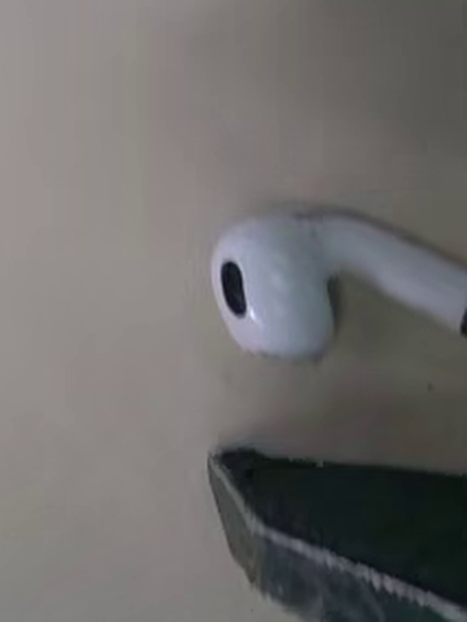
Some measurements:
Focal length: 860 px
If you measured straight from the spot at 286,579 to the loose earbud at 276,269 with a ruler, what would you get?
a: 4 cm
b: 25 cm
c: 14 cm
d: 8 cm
a
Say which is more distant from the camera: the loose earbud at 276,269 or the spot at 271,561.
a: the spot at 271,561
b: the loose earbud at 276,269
b
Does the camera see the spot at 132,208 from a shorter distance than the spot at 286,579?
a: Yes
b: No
b
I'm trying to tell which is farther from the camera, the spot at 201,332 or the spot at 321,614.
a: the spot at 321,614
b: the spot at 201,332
b
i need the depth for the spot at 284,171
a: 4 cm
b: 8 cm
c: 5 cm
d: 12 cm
d
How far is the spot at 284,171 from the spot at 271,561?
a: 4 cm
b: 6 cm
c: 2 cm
b
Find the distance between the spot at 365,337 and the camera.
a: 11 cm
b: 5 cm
a
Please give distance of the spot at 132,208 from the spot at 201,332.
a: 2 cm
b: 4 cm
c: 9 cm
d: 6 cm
a
